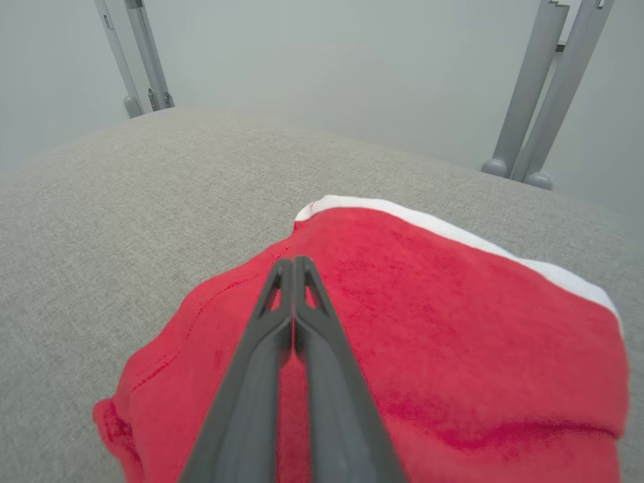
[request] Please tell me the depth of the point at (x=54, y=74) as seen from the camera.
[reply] 77 cm.
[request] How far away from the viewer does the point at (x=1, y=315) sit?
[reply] 19 cm.
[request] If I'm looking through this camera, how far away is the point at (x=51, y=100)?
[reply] 79 cm.
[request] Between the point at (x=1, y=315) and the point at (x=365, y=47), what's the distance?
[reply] 66 cm.
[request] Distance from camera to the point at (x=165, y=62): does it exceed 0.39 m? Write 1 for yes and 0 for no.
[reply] 1
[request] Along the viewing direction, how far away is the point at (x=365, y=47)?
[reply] 62 cm.
